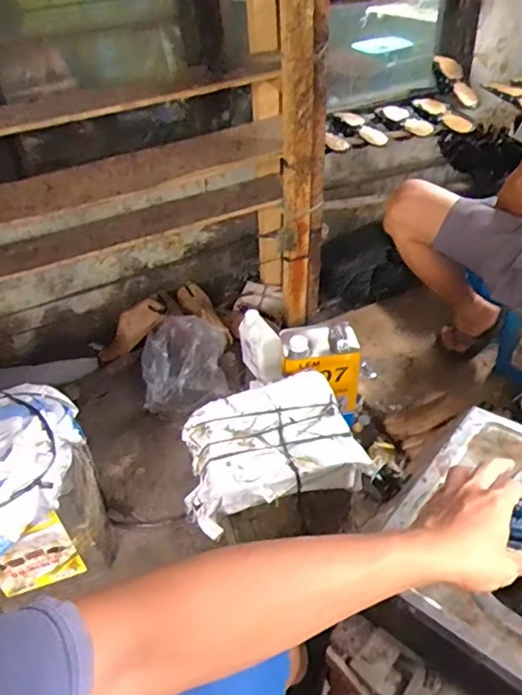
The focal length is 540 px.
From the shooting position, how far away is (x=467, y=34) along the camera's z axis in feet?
5.146

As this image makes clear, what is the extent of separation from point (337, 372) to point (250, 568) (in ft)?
2.753

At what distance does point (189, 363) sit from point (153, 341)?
124 mm

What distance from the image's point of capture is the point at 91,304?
4.796ft

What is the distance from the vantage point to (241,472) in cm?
88.9

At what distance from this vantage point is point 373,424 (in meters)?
1.282

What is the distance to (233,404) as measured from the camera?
102.7 centimetres

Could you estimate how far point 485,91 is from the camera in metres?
1.517

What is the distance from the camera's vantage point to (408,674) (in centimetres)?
58.0

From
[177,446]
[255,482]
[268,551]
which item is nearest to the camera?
[268,551]

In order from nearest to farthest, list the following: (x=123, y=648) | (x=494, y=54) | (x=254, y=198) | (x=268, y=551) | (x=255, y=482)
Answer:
(x=123, y=648) < (x=268, y=551) < (x=255, y=482) < (x=254, y=198) < (x=494, y=54)

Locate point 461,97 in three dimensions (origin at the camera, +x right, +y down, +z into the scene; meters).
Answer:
(0.565, -0.703, 1.506)

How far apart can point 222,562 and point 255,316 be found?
3.363ft

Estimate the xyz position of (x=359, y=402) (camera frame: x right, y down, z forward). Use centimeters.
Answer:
(24.6, 13.7, 133.8)

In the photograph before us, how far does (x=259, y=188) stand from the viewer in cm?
142.3

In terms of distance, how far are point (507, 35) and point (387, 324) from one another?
96.3cm

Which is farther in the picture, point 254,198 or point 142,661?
point 254,198

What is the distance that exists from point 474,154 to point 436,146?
0.463 feet

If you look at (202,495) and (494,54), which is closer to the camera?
(202,495)

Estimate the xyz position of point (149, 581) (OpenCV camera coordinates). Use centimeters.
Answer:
(-6.7, 14.2, 32.4)

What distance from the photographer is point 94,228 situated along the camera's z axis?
1.291 m

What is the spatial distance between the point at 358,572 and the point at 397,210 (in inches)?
34.57
